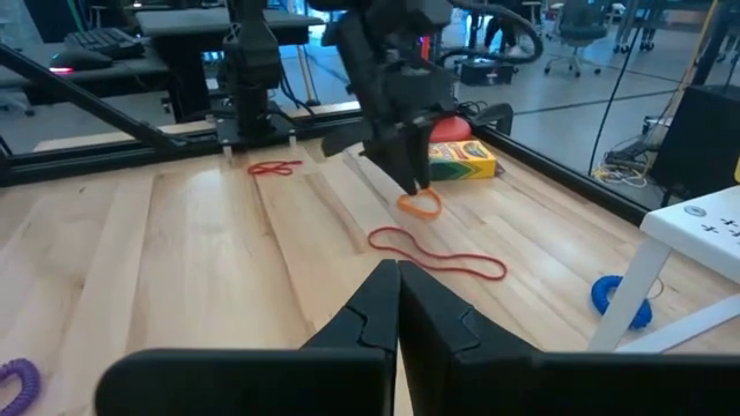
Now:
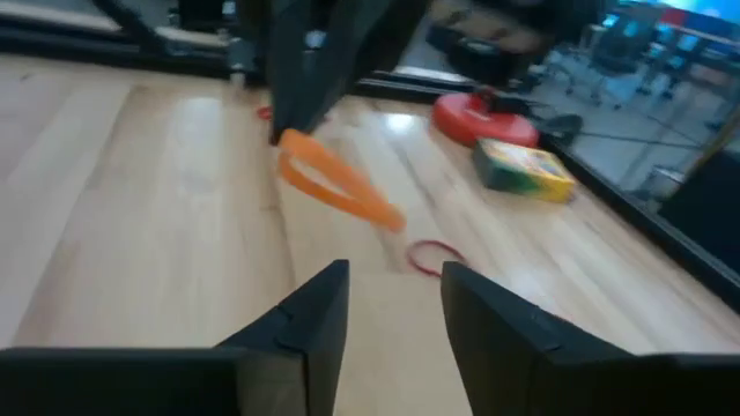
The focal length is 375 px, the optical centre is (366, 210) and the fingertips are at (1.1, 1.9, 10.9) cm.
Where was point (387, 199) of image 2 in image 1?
[350, 207]
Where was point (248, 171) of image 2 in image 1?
[247, 213]
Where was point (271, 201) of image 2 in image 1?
[266, 229]
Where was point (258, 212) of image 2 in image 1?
[258, 238]
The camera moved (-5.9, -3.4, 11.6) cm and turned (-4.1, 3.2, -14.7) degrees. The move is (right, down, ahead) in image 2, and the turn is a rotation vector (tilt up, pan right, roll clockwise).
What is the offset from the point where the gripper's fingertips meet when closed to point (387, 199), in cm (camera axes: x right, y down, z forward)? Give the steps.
Match in image 1: (350, 207)
Lens distortion: small
Without the rotation = (350, 207) rotated by (4.1, -3.2, 14.7) degrees = (334, 174)
Shift in x = 334 - 387 = -53 px
Pixels from centre = 334 - 366 = -32 px
Depth = (focal length * move right - pixels from centre * move ahead) / shift = (375 * (-5.9) - (-32) * 11.6) / (-53) = (-2212.5 - (-371.2)) / (-53) = -1841.3 / (-53) = 34.7 cm
Right of the camera = (x - centre x) * depth / focal length = (387 - 366) * 34.7 / 375 = 1.9 cm
Down from the camera = (y - centre y) * depth / focal length = (199 - 210) * 34.7 / 375 = -1.0 cm
From the fingertips = (right, down, depth) - fingertips = (1.9, -1.0, 34.7) - (1.1, 1.9, 10.9) = (0.8, -2.9, 23.8) cm
Would closing now pinch that exact spot? no
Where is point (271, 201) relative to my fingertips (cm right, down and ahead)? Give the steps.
Match in image 1: (266, 229)
Lens distortion: small
Without the rotation = (266, 229) rotated by (4.1, -3.2, 14.7) degrees = (245, 173)
Shift in y = 173 - 201 = -28 px
Pixels from centre = 173 - 210 = -37 px
Depth = (focal length * move down - pixels from centre * move ahead) / shift = (375 * (-3.4) - (-37) * 11.6) / (-28) = (-1275 - (-429.2)) / (-28) = -845.8 / (-28) = 30.2 cm
Right of the camera = (x - centre x) * depth / focal length = (271 - 366) * 30.2 / 375 = -7.7 cm
Down from the camera = (y - centre y) * depth / focal length = (201 - 210) * 30.2 / 375 = -0.7 cm
From the fingertips = (right, down, depth) - fingertips = (-7.7, -0.7, 30.2) - (1.1, 1.9, 10.9) = (-8.8, -2.6, 19.3) cm
Would closing now pinch that exact spot? no
